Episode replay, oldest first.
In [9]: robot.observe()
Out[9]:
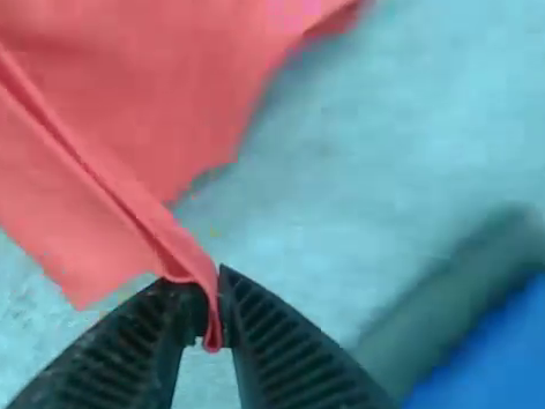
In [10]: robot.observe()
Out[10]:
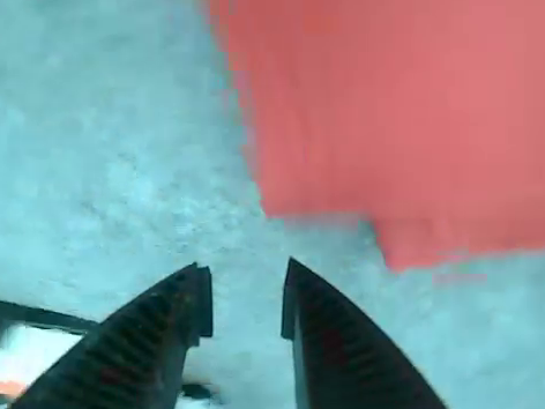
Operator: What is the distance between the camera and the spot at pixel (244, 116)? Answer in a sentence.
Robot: It's roughly 4.7 inches from the lens.
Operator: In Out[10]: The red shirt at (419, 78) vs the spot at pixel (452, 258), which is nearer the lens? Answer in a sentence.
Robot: The red shirt at (419, 78) sits closer.
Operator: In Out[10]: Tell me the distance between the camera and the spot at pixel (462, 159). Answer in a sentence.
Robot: It's 4.7 inches away.
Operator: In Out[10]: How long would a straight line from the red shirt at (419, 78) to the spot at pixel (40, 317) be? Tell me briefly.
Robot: Roughly 7.0 inches.
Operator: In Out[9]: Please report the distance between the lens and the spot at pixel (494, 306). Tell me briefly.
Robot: Around 8.8 inches.
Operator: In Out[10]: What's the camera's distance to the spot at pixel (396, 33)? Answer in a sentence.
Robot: It's about 3.9 inches away.
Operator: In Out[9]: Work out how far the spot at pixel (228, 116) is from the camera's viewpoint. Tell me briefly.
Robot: About 7.4 inches from the camera.
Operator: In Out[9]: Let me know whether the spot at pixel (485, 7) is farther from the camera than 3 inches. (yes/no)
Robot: Yes.
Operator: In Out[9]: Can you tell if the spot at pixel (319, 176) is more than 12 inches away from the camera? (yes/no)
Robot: No.
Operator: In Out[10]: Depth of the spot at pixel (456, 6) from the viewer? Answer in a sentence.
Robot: That's 3.7 inches.
